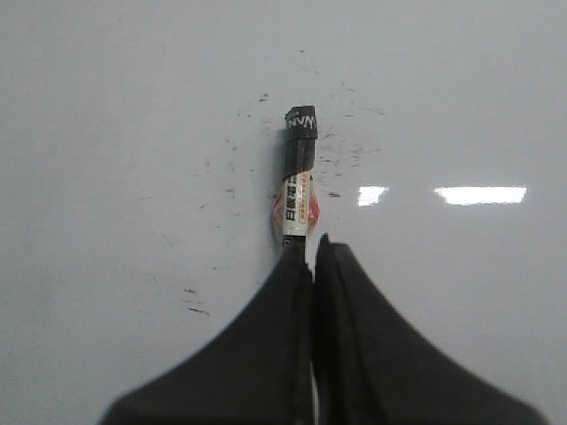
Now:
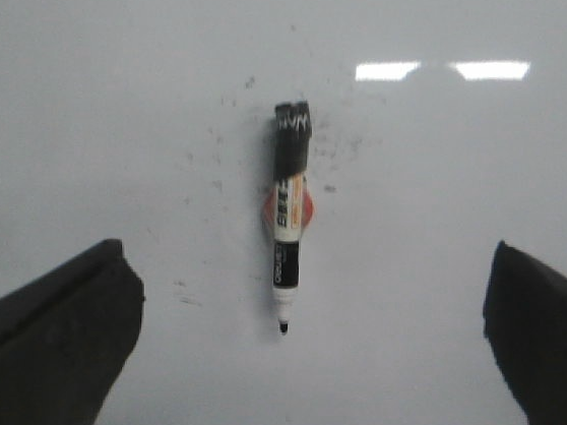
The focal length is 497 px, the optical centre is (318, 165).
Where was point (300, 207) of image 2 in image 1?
[307, 204]
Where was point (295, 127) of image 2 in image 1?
[303, 125]
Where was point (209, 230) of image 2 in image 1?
[221, 235]
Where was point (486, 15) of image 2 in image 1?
[467, 39]
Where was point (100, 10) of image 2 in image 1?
[136, 40]
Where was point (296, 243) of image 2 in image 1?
[303, 238]
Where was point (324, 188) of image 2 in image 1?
[329, 194]
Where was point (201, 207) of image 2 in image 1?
[215, 213]
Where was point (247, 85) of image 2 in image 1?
[260, 101]
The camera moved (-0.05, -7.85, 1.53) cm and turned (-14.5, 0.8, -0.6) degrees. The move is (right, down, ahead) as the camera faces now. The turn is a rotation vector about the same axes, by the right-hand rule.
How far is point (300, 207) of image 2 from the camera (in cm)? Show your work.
In image 1: (307, 204)
Lens distortion: small
With the camera's turn undone = (307, 204) rotated by (14.5, -0.8, 0.6) degrees = (300, 77)
Disparity in y = 77 - 207 = -130 px
Pixels from centre = 77 - 165 = -88 px
Depth = (focal length * move down - pixels from centre * move ahead) / disparity = (497 * (-7.85) - (-88) * 1.53) / (-130) = (-3901.45 - (-134.64)) / (-130) = -3766.81 / (-130) = 29.0 cm
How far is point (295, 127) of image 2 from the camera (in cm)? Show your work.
In image 1: (303, 125)
Lens distortion: small
With the camera's turn undone = (303, 125) rotated by (14.5, -0.8, 0.6) degrees = (296, -7)
Disparity in y = -7 - 127 = -134 px
Pixels from centre = -7 - 165 = -172 px
Depth = (focal length * move down - pixels from centre * move ahead) / disparity = (497 * (-7.85) - (-172) * 1.53) / (-134) = (-3901.45 - (-263.16)) / (-134) = -3638.29 / (-134) = 27.2 cm
